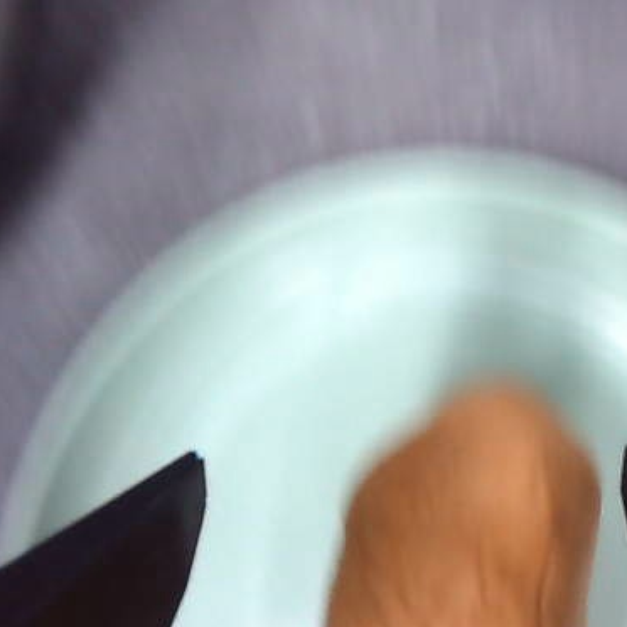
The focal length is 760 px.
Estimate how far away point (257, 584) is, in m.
0.190
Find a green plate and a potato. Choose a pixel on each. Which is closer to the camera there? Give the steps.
Green plate: pixel (198, 381), depth ~ 19.9 cm
Potato: pixel (469, 548), depth ~ 13.1 cm
Comparison: 13.1 < 19.9
Closer to the camera: potato
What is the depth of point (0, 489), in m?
0.214
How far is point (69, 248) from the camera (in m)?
0.229
